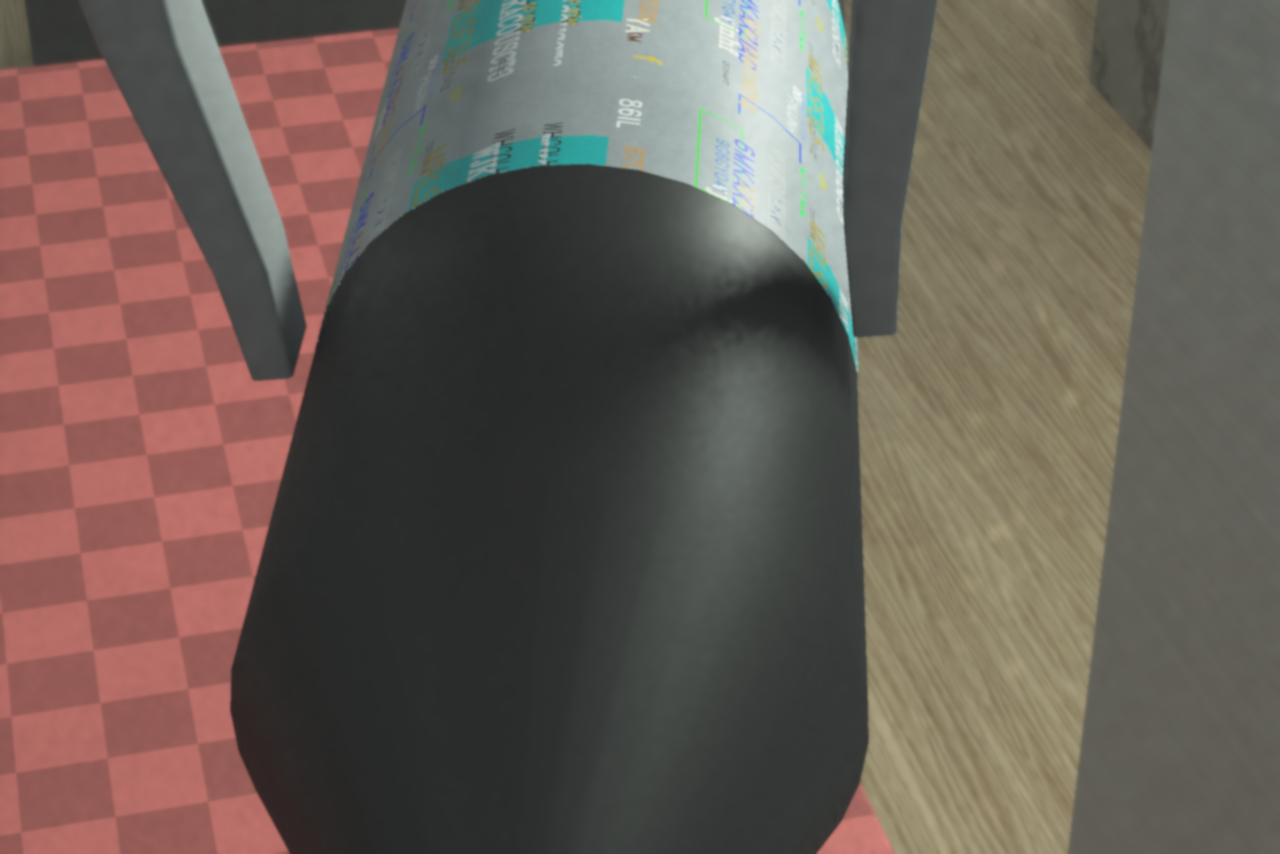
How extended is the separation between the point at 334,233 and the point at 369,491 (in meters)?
0.658

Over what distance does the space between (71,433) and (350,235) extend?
474mm

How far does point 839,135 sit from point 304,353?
18.96 inches

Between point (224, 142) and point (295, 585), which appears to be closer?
point (295, 585)

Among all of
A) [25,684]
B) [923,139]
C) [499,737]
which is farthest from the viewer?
[923,139]

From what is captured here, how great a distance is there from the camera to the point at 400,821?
12.57 inches

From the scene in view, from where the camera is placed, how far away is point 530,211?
38.7 centimetres

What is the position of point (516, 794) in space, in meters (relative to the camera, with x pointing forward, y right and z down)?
(0.316, -0.015, 0.044)

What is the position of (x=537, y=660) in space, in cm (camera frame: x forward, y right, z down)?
(32.3, -1.3, 2.9)

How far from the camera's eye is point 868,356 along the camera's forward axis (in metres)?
2.383

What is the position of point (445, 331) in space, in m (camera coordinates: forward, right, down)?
(0.366, -0.027, -0.013)

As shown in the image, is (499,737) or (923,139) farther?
(923,139)

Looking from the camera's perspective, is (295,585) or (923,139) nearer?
(295,585)

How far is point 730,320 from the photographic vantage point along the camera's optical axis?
0.375 meters

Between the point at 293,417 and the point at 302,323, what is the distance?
466 millimetres

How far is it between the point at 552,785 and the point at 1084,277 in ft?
7.341

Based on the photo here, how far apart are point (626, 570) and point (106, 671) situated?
46.9 centimetres

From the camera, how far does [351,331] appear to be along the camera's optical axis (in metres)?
0.386

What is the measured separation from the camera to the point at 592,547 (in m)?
0.330

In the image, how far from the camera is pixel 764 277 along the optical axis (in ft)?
1.281

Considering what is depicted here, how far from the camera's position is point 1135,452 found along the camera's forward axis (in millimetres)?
1365

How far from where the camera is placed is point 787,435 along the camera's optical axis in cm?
36.4

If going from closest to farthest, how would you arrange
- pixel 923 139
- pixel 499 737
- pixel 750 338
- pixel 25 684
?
pixel 499 737 → pixel 750 338 → pixel 25 684 → pixel 923 139
